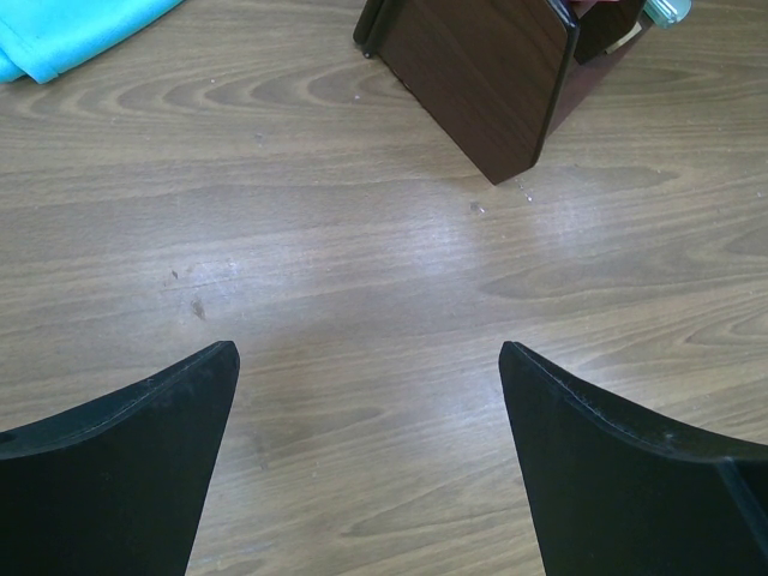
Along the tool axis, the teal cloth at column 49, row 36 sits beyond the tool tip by 189 mm.
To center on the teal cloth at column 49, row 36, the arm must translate left.
